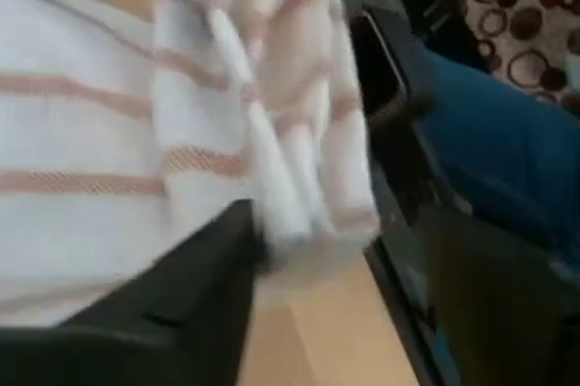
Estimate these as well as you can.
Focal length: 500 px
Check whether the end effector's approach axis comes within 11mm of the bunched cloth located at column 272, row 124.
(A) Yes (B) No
(B)
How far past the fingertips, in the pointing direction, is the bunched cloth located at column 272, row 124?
20mm.
